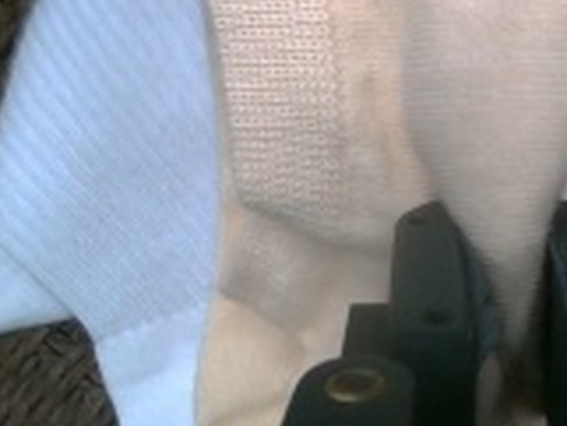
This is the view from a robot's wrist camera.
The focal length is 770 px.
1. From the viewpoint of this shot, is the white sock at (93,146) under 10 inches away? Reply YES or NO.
YES
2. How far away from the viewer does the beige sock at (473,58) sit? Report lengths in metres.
0.10 metres
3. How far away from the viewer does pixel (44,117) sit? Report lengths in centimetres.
16 centimetres
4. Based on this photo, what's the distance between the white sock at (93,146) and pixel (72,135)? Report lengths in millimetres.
4 millimetres
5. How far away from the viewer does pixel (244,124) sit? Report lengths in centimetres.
12 centimetres
